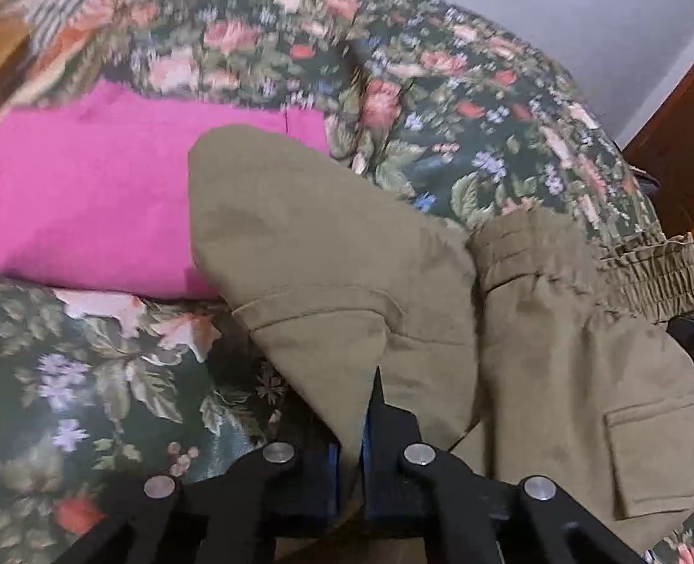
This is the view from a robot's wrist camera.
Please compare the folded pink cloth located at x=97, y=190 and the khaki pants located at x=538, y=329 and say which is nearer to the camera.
the khaki pants
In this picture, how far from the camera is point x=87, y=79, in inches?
11.8 in
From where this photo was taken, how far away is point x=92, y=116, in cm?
21.1 cm
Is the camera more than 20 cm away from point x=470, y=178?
yes
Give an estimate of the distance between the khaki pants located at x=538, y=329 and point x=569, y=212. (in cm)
20.5 cm
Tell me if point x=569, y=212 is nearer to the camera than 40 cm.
yes
